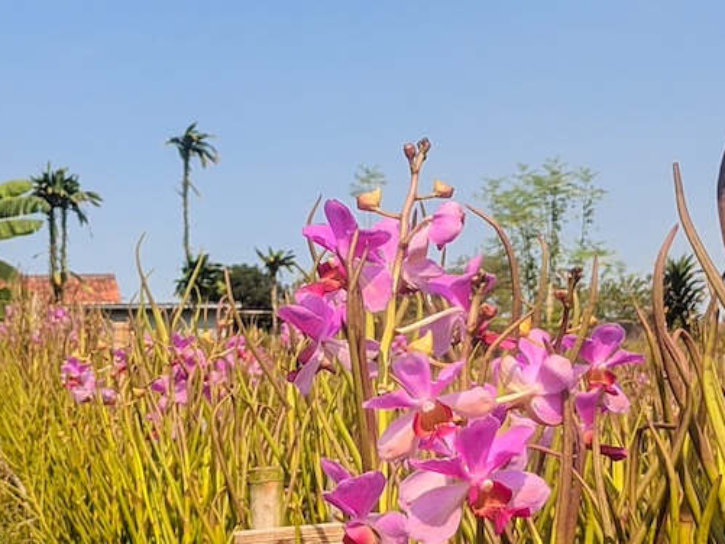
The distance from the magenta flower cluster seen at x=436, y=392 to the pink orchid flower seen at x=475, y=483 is 71 mm.
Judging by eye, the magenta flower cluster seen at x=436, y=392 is 946 mm from the camera.
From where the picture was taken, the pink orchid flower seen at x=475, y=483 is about 917 mm away.
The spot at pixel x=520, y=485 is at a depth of 923 mm.
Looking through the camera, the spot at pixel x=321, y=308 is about 1041 mm away.
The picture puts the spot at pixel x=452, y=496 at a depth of 921 mm.
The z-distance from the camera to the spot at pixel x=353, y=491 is 982 mm.
